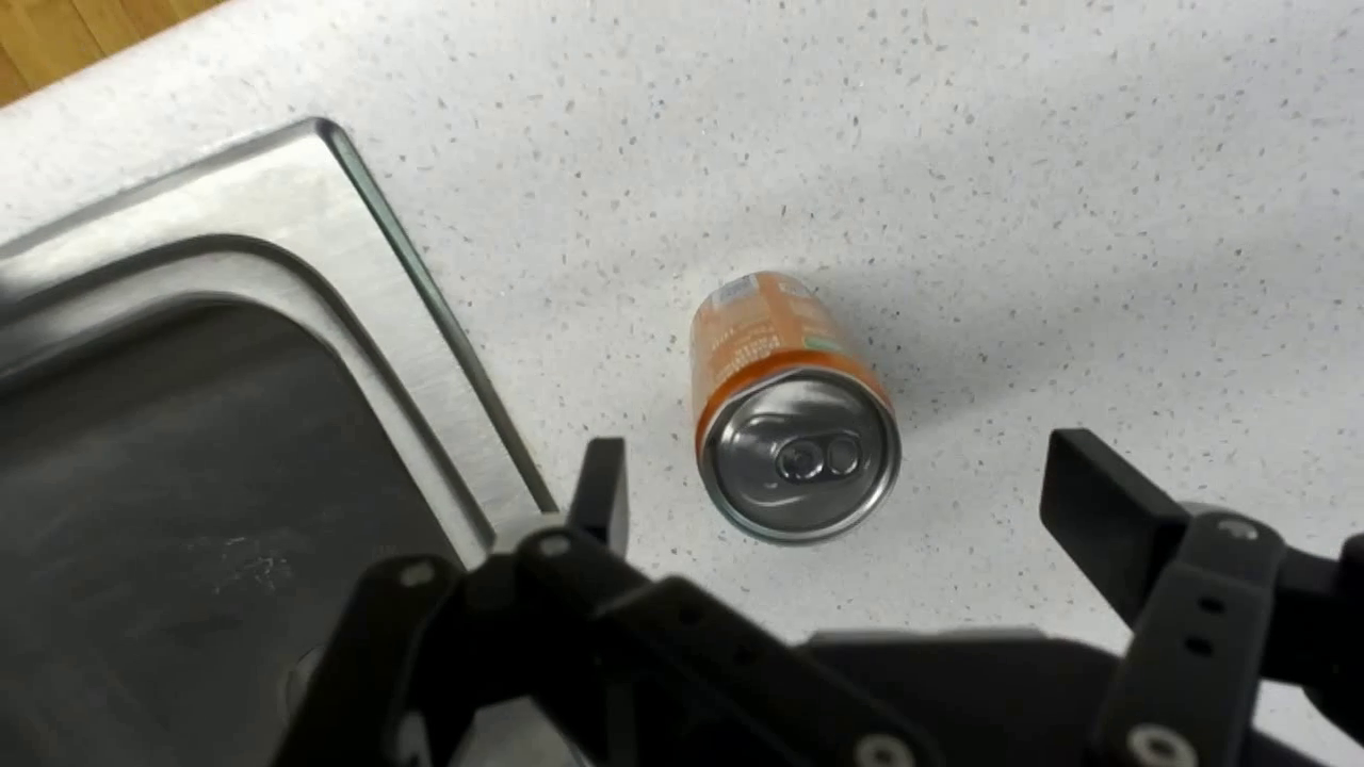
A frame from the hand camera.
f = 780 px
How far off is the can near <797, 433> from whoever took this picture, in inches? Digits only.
8.1
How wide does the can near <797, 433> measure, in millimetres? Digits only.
52
